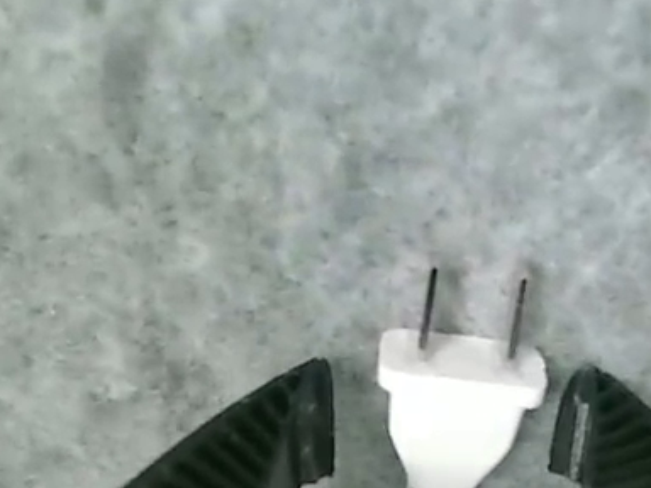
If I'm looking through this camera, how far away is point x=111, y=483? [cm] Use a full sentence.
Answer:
From where the picture was taken, point x=111, y=483 is about 14.4 cm away.
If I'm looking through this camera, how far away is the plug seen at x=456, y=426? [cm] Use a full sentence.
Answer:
From where the picture was taken, the plug seen at x=456, y=426 is about 11.7 cm away.
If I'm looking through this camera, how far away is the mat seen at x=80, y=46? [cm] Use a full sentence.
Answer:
From where the picture was taken, the mat seen at x=80, y=46 is about 10.9 cm away.
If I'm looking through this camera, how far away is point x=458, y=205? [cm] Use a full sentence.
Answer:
From where the picture was taken, point x=458, y=205 is about 10.7 cm away.
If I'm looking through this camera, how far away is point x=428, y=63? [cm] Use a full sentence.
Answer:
From where the picture was taken, point x=428, y=63 is about 10.0 cm away.
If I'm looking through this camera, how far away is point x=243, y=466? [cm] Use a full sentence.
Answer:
From where the picture was taken, point x=243, y=466 is about 10.0 cm away.
